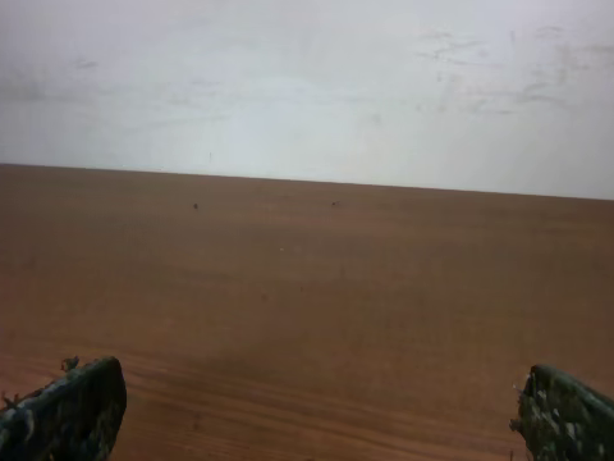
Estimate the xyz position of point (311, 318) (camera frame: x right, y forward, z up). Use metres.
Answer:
(0.004, 0.368, -0.077)

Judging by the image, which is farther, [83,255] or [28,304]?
[83,255]

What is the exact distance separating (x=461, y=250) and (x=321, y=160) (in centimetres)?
26.4

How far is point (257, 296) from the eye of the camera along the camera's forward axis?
1.313 ft

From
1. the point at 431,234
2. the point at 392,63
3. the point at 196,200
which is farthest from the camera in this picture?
the point at 196,200

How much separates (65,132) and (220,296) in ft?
1.68

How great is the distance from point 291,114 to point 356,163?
0.389ft

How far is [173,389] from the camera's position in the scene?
308 millimetres

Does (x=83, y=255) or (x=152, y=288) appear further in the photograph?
(x=83, y=255)

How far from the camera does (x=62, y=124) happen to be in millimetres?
716

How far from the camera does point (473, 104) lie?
1.747ft

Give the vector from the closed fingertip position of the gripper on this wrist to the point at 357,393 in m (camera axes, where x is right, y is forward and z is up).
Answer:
(0.032, 0.200, -0.082)

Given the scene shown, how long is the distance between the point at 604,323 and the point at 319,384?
0.25m

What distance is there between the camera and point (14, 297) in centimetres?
41.9

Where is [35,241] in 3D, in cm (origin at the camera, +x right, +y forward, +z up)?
(-32.9, 51.7, -1.3)

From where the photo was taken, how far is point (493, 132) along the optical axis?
1.782ft

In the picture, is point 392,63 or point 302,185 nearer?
point 392,63

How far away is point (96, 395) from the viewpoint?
0.09 m

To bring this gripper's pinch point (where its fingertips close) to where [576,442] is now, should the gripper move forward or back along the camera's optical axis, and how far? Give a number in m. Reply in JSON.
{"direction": "back", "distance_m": 0.022}

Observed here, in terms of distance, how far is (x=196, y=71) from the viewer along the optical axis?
60.9 cm

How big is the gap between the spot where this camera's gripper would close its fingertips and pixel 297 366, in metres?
0.24

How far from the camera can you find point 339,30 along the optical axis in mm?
532

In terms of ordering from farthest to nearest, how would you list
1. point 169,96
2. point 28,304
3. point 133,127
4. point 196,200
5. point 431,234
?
point 133,127 > point 169,96 > point 196,200 > point 431,234 > point 28,304

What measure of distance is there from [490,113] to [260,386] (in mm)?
446

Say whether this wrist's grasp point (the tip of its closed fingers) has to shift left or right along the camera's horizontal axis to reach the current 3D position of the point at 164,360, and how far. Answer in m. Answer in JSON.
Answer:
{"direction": "left", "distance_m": 0.117}

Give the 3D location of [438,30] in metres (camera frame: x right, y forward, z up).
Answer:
(0.162, 0.502, 0.247)

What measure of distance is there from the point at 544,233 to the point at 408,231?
158 mm
